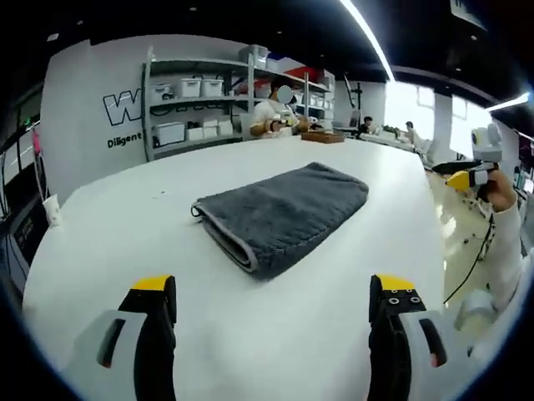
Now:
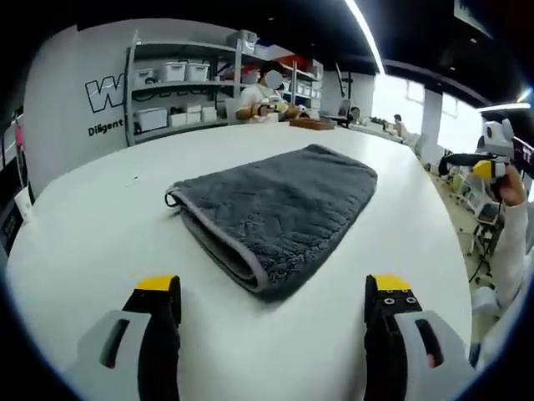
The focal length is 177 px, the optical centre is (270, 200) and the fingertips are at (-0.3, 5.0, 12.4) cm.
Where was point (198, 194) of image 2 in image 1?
[216, 207]
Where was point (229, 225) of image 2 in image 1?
[237, 230]
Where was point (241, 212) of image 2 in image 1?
[245, 221]
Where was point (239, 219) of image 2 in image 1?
[243, 225]
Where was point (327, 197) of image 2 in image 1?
[313, 209]
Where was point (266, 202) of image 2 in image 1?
[264, 213]
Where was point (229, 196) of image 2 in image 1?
[239, 209]
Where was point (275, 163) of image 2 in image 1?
[277, 182]
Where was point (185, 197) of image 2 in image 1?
[206, 210]
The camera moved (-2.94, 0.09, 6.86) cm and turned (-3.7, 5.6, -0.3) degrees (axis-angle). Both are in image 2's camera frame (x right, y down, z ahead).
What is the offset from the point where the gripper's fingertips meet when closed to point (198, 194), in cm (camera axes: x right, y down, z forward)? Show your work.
Match in image 1: (216, 207)
Lens distortion: small
With the camera's turn undone = (216, 207) rotated by (3.7, -5.6, 0.3) degrees = (196, 195)
Parallax in x = 196 - 198 = -2 px, too small to triangulate
Depth by eye ≈ 19.4 cm
Right of the camera ≈ -8.3 cm
Down from the camera ≈ -0.7 cm
Offset = (right, down, depth) - fingertips = (-8.3, -0.7, 19.4) - (-0.3, 5.0, 12.4) = (-8.0, -5.7, 7.0) cm
Is that point where the fingertips would close? no
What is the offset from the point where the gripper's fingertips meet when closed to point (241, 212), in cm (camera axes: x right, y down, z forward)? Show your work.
Match in image 1: (245, 221)
Lens distortion: small
With the camera's turn undone = (245, 221) rotated by (3.7, -5.6, 0.3) degrees = (227, 210)
Parallax in x = 227 - 241 = -14 px
Pixels from centre = 227 - 270 = -43 px
Depth = (focal length × move right - pixels from centre × move ahead) / parallax = (177 × (-2.94) - (-43) × 6.86) / (-14) = (-520.38 - (-294.98)) / (-14) = -225.4 / (-14) = 16.1 cm
Right of the camera = (x - centre x) × depth / focal length = (241 - 270) × 16.1 / 177 = -2.6 cm
Down from the camera = (y - centre y) × depth / focal length = (212 - 200) × 16.1 / 177 = 1.1 cm
Offset = (right, down, depth) - fingertips = (-2.6, 1.1, 16.1) - (-0.3, 5.0, 12.4) = (-2.3, -3.9, 3.7) cm
Is that point where the fingertips would close? no
